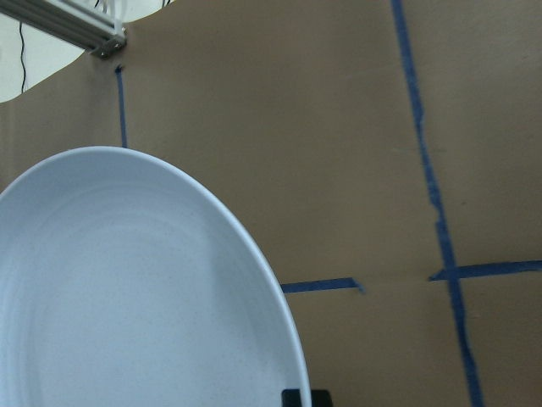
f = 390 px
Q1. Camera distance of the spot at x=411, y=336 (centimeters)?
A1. It's about 35.2 cm away.

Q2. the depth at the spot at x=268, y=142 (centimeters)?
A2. About 44.5 cm.

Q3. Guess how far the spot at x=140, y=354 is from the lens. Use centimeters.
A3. It's 18.3 cm away.

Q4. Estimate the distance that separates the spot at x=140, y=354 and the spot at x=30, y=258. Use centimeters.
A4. It comes to 8.0 cm.

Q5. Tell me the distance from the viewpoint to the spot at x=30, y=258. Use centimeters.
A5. It's 20.5 cm away.

